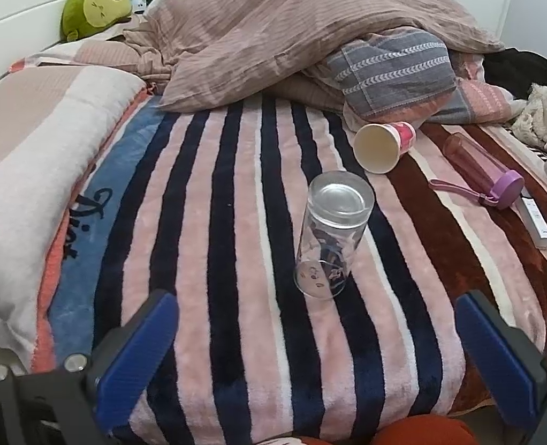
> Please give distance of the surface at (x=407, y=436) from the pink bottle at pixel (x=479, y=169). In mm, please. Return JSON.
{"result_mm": 459}
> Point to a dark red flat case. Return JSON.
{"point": null}
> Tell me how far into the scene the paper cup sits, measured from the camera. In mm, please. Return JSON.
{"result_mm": 489}
